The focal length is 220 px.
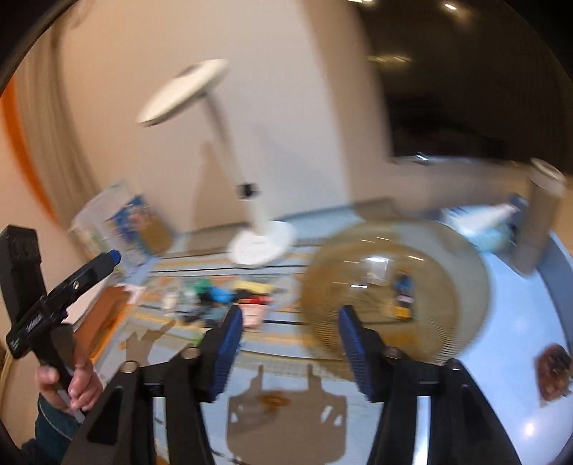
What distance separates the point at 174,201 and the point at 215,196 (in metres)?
0.168

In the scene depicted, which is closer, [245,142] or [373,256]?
[373,256]

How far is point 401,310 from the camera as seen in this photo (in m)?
0.292

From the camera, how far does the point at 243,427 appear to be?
0.722ft

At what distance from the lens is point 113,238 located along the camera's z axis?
563 mm

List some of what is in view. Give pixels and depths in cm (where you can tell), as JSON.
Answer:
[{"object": "clear plastic cup", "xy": [376, 268]}, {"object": "small black-blue lighter-like block", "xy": [404, 290], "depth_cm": 31.3}]

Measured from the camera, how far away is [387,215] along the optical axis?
460 millimetres

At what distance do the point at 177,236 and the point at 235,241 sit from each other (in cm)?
32.1

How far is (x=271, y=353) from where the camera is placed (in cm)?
30.6

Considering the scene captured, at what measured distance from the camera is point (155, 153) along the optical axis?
1.707ft

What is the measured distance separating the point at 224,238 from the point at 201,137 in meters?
0.289

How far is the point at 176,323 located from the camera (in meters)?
0.405

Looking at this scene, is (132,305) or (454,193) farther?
(132,305)

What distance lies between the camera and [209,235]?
2.118 ft

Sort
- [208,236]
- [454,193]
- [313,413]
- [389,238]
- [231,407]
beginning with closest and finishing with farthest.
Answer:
[313,413]
[231,407]
[389,238]
[454,193]
[208,236]

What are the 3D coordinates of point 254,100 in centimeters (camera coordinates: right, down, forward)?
(-7.3, -32.7, 38.5)

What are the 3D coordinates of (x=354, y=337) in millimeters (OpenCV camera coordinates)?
(29, 37, 90)

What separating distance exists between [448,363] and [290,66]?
491mm
